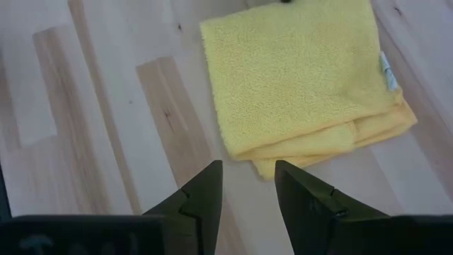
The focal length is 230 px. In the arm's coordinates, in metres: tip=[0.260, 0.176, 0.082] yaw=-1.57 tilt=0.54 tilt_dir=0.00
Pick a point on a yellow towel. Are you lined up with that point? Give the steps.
Yellow towel: at (308, 105)
Spot straight below the gripper: (239, 170)
Offset right in the picture ~ 0.063 m
Offset up in the picture ~ 0.058 m
Picture right, in the arm's axes = (cos(yaw), sin(yaw)) = (cos(-1.57), sin(-1.57)) = (0.001, -1.000)
Picture up, in the arm's axes = (-sin(yaw), cos(yaw)) = (1.000, 0.001)
Move = offset right * picture right + offset up * picture up = 0.063 * (0.001, -1.000) + 0.058 * (1.000, 0.001) = (0.058, -0.063) m
Goal = tip + move = (0.260, 0.176) + (0.058, -0.063) = (0.318, 0.113) m
Length of the move = sqrt(0.058**2 + (-0.063)**2) = 0.086 m
Lined up (within 0.02 m)? 0.086 >= 0.02, so no
